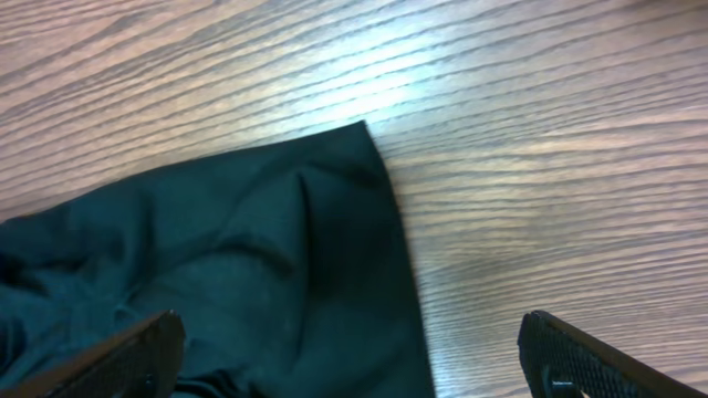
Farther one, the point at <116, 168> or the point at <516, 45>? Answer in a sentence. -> That's the point at <116, 168>.
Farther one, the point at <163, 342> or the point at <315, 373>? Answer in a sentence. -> That's the point at <315, 373>.
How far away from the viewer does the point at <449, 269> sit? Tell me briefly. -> 234 mm, roughly.
